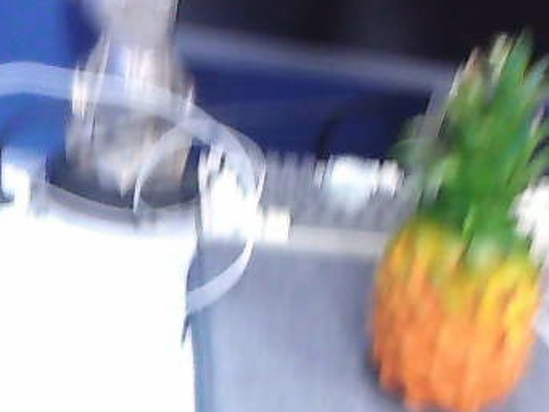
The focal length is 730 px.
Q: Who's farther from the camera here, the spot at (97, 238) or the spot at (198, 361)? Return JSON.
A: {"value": "spot at (97, 238)"}
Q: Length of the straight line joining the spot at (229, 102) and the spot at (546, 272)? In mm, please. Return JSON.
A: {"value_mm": 348}
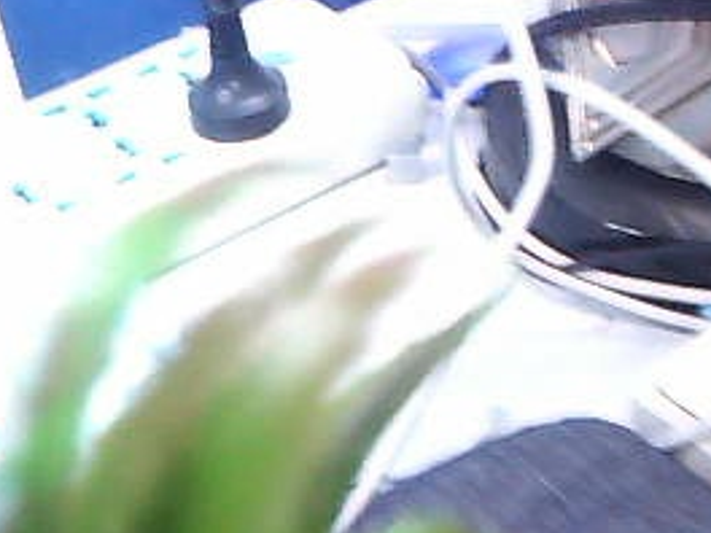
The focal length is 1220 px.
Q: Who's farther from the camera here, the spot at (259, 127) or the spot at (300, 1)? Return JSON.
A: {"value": "spot at (300, 1)"}
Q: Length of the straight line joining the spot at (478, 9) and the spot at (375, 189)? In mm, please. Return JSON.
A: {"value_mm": 127}
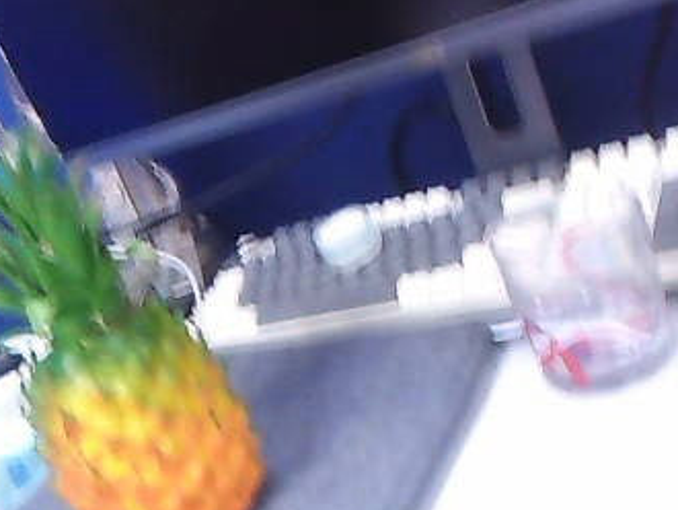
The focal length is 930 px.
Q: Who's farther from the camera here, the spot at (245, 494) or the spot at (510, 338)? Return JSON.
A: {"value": "spot at (510, 338)"}
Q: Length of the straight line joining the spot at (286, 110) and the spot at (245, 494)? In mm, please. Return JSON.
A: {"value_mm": 262}
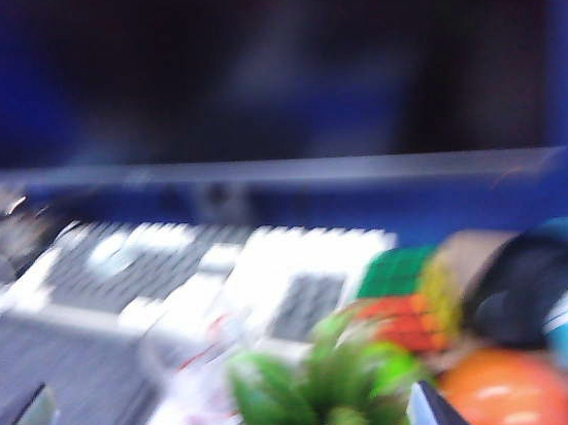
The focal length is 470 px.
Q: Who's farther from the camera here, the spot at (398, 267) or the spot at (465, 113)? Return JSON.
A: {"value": "spot at (398, 267)"}
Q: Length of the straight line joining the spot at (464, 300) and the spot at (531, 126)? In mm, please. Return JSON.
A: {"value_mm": 143}
